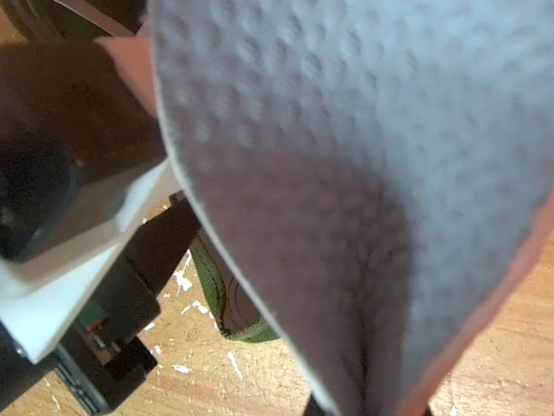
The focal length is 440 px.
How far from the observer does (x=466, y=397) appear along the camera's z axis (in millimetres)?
243

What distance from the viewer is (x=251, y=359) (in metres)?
0.32

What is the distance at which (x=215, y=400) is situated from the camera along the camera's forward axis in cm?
33.6

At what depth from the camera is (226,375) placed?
330 mm

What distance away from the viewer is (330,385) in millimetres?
82
